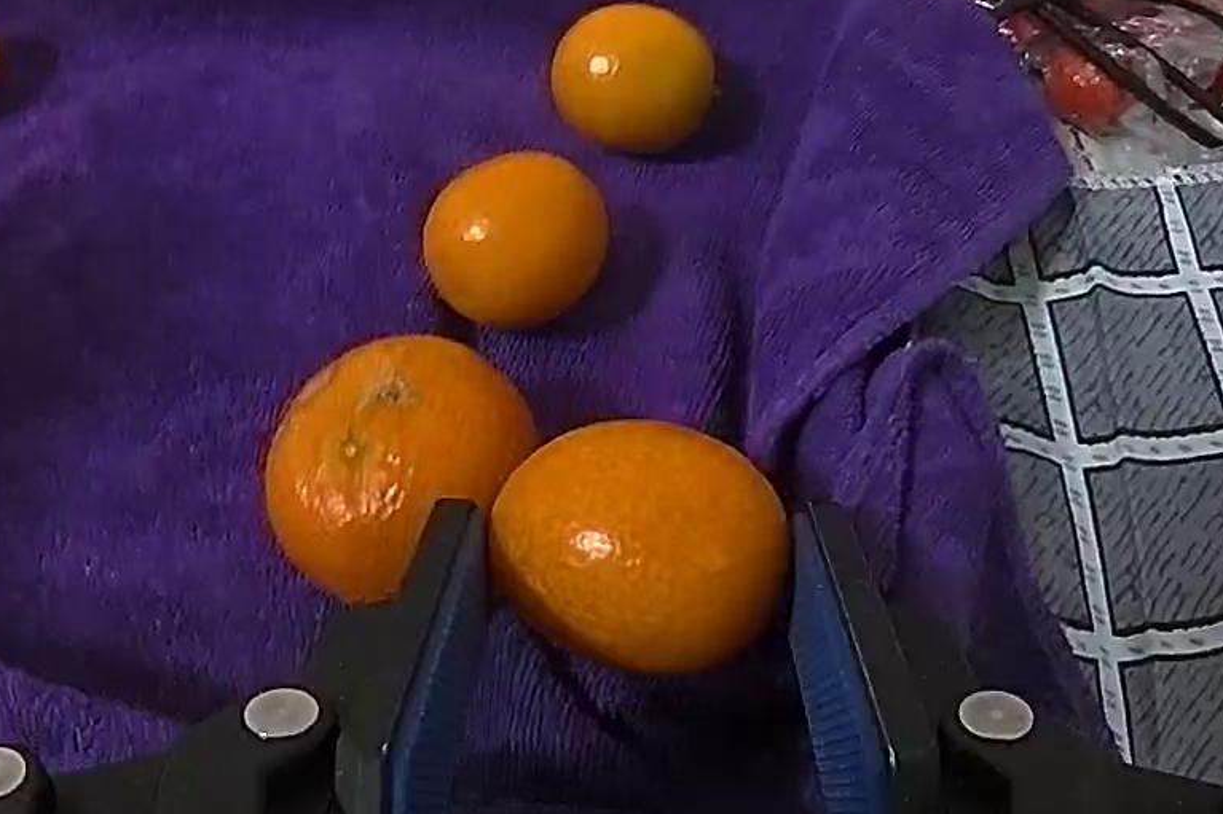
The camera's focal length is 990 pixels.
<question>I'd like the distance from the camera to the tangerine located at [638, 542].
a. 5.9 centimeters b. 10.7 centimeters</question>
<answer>b. 10.7 centimeters</answer>
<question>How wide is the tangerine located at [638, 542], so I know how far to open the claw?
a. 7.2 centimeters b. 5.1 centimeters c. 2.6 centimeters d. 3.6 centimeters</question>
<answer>d. 3.6 centimeters</answer>
